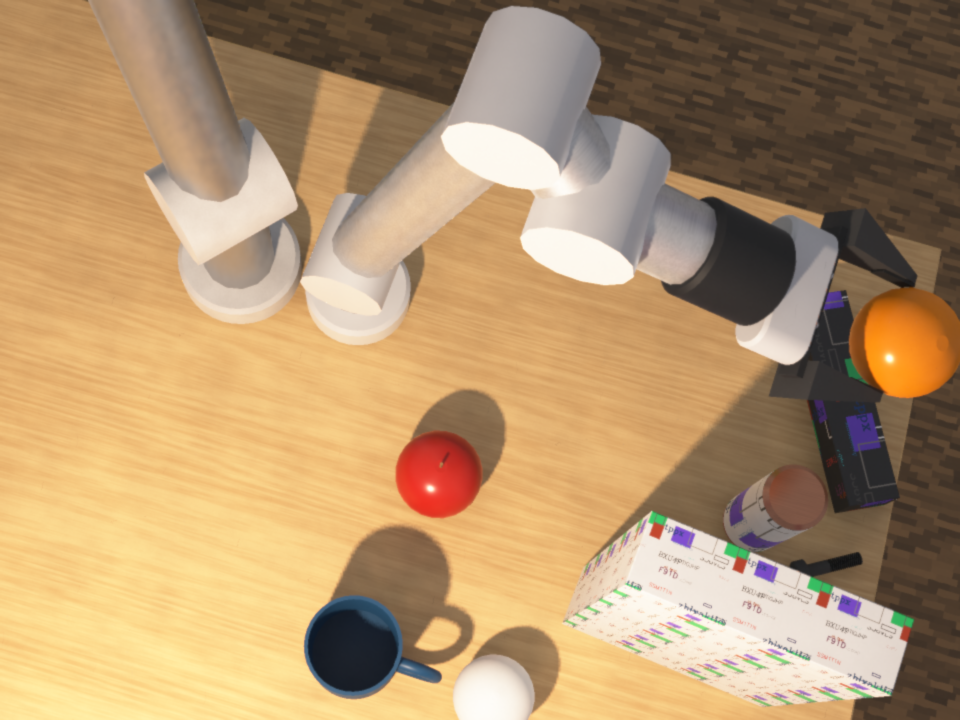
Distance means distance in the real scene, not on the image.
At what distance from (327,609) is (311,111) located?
47.9cm

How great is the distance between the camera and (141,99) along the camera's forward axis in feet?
2.994

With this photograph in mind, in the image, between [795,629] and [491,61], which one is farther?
[795,629]

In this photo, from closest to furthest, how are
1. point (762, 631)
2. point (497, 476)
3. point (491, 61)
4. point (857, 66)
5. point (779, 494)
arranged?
point (491, 61) < point (762, 631) < point (779, 494) < point (497, 476) < point (857, 66)

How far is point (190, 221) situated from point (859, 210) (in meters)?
0.480

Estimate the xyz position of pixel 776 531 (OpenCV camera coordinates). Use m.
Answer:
(0.238, 0.138, 1.078)

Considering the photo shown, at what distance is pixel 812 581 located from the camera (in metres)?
0.877

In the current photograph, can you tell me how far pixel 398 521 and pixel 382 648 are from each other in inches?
4.29

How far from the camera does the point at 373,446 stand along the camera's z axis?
3.880 feet

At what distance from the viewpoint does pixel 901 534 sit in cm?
212.3

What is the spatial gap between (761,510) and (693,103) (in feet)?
4.455

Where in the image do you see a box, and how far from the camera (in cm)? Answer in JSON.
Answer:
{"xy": [848, 423], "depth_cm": 118.1}

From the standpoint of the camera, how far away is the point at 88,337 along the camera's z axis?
3.902 ft

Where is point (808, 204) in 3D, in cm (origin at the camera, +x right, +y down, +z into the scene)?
(55.4, -26.2, 226.6)

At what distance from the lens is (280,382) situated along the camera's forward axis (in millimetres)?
1192

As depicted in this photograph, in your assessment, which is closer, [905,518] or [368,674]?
[368,674]

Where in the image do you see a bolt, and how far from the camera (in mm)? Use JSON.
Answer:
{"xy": [827, 564], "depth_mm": 1168}

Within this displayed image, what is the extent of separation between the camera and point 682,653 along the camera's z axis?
1042 mm

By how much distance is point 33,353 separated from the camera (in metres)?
1.181
